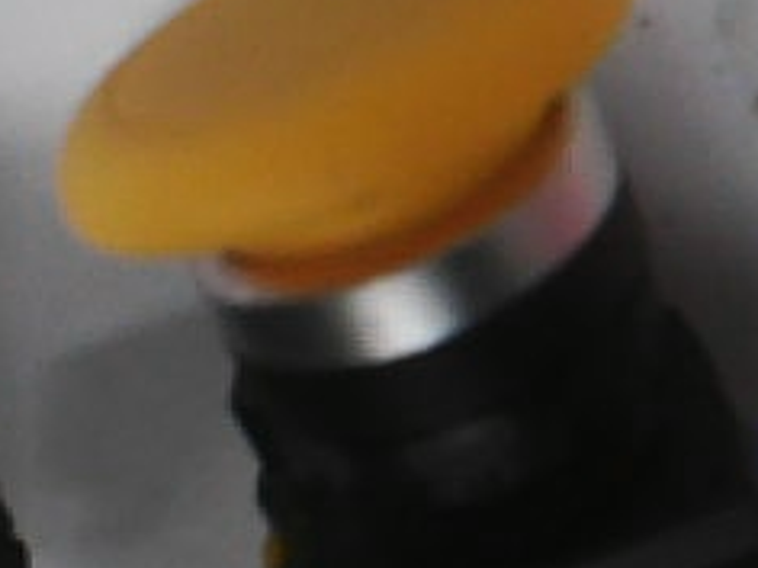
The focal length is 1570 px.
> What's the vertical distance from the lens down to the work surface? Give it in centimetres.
It's 11.5 centimeters up.
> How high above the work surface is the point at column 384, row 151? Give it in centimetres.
Its height is 2.5 centimeters.
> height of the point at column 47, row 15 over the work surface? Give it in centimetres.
Its height is 0.0 centimeters.
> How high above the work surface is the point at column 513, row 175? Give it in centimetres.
Its height is 2.2 centimeters.
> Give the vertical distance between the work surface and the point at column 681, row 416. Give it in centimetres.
It's 1.6 centimeters up.
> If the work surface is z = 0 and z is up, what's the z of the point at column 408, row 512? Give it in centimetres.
It's 2.4 centimeters up.
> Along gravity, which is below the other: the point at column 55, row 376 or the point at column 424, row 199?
It's the point at column 55, row 376.
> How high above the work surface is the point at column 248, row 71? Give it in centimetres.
Its height is 1.7 centimeters.
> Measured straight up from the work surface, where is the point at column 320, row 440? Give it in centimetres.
Its height is 2.3 centimeters.
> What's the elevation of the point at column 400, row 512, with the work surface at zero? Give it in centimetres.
Its height is 2.3 centimeters.
